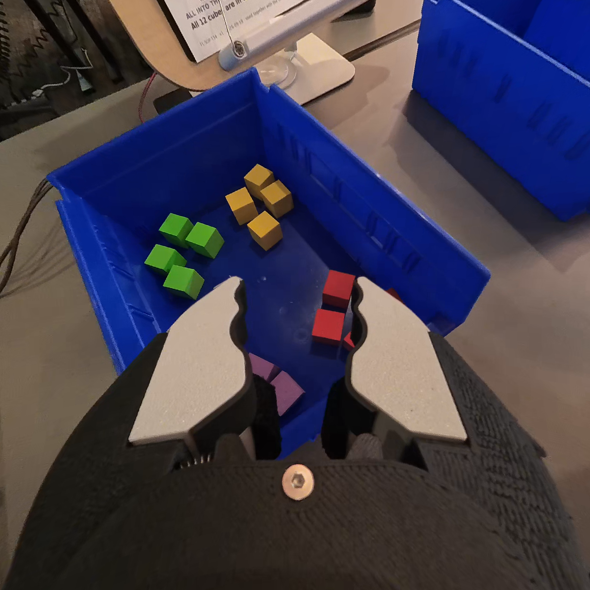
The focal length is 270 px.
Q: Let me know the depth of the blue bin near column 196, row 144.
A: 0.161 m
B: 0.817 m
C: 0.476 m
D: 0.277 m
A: D: 0.277 m
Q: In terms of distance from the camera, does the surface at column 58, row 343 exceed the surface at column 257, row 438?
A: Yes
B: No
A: A: Yes
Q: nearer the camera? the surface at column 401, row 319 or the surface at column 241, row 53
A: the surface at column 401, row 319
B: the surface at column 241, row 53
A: A: the surface at column 401, row 319
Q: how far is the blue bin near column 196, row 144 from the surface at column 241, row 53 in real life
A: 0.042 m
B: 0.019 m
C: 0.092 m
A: C: 0.092 m
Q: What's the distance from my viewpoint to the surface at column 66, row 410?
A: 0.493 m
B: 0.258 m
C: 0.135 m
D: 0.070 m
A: B: 0.258 m
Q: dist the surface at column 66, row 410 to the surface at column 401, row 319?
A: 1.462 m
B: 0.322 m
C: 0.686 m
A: B: 0.322 m
